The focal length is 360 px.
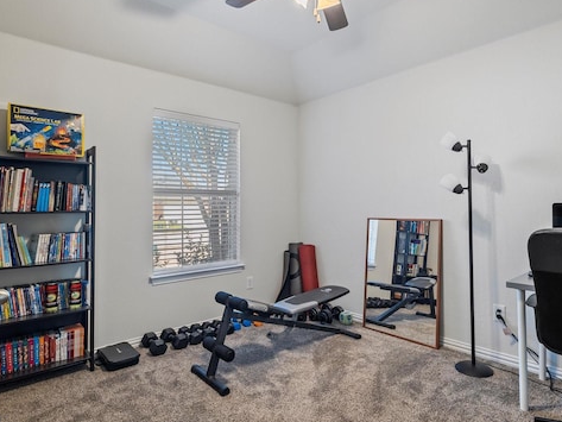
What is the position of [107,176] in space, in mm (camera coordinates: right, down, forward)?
(-1406, -287, 3100)

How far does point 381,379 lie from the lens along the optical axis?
2.40 meters

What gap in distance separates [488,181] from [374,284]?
1.42 metres

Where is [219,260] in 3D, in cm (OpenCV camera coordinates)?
(-62, 51, 384)

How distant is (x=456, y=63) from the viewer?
2811mm

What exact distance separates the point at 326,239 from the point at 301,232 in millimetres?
416

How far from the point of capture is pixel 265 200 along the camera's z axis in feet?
13.4

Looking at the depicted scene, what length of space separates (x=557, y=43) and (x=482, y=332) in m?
2.14

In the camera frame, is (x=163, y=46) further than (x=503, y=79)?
Yes

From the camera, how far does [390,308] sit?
10.9ft

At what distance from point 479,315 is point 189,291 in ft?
8.34

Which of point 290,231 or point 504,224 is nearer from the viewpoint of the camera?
point 504,224

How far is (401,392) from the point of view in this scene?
2.22 meters

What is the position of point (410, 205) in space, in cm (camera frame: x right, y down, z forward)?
(118, -5, 318)

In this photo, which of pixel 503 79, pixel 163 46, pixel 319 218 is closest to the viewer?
pixel 503 79

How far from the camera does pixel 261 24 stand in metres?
3.11

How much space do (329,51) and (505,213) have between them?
7.01 ft

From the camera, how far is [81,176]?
2922 millimetres

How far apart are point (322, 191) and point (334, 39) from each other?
5.15 ft

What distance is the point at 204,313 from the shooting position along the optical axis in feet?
12.0

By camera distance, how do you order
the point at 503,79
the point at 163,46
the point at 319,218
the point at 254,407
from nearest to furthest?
1. the point at 254,407
2. the point at 503,79
3. the point at 163,46
4. the point at 319,218

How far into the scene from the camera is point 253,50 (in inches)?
138
